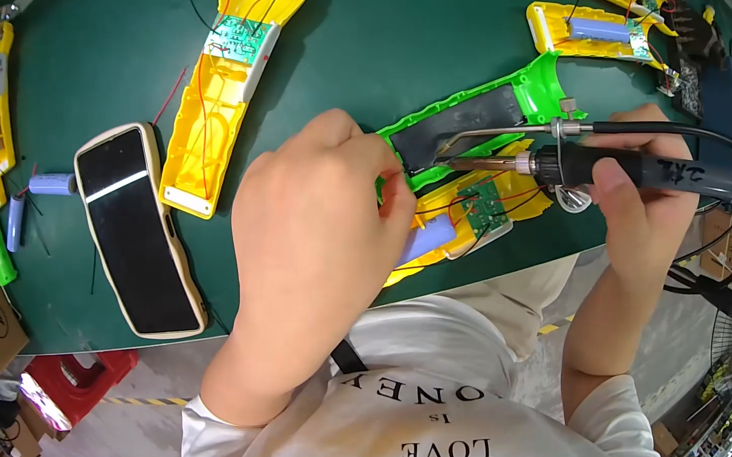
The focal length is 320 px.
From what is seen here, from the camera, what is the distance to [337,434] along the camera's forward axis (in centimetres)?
18.8

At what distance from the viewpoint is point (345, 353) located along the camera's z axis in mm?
317

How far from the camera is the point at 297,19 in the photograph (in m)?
0.155

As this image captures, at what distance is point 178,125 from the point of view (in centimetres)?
16.0

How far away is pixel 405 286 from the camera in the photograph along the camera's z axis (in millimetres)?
225

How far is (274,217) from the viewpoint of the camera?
12.2 centimetres

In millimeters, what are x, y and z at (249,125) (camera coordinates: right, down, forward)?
(-71, -64, 178)

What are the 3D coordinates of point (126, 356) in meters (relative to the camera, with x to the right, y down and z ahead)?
(-1.061, 0.544, 1.005)

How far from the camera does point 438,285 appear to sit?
0.754 ft

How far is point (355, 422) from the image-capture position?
7.97 inches

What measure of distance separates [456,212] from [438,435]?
0.506ft

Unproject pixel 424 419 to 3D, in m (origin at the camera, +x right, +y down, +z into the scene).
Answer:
(0.045, 0.143, 0.203)

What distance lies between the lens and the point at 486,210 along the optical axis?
18.8 cm
